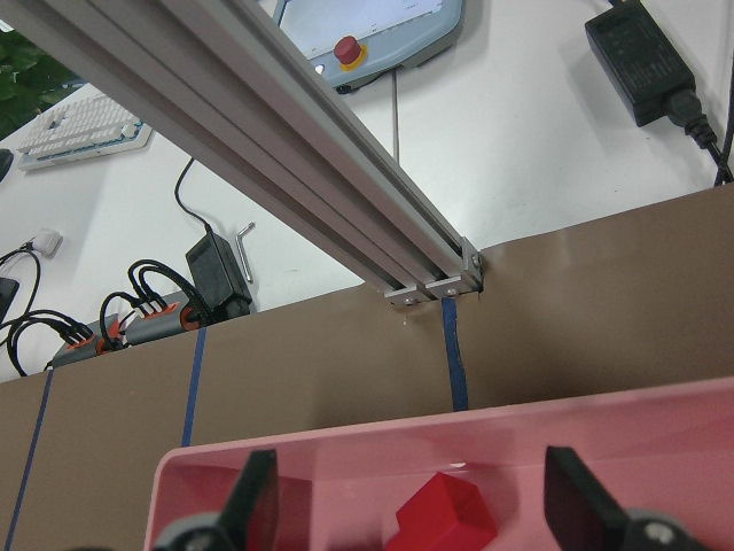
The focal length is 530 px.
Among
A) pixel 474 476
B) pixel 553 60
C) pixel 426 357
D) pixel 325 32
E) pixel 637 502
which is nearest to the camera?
pixel 637 502

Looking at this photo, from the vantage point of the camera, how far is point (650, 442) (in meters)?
0.25

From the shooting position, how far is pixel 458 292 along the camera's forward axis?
35.4 cm

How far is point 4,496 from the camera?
22.17 inches

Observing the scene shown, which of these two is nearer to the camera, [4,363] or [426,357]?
[426,357]

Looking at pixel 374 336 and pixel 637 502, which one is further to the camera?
pixel 374 336

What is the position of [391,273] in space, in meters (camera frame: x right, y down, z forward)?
(0.014, -0.001, 0.337)

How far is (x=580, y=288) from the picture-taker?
0.32m

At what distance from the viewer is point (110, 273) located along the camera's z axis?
29.97 inches

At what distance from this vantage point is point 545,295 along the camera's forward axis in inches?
13.05

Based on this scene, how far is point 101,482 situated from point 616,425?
45.6cm

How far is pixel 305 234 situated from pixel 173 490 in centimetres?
16.6

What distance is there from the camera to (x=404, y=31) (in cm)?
57.2

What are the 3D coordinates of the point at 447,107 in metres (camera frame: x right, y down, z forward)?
(0.080, -0.171, 0.543)

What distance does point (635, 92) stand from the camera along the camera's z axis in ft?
1.34

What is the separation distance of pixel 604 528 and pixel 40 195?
3.709ft

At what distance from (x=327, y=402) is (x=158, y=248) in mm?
439

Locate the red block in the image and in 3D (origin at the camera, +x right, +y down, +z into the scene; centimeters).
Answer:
[442,518], at (3.8, 12.8, 28.1)
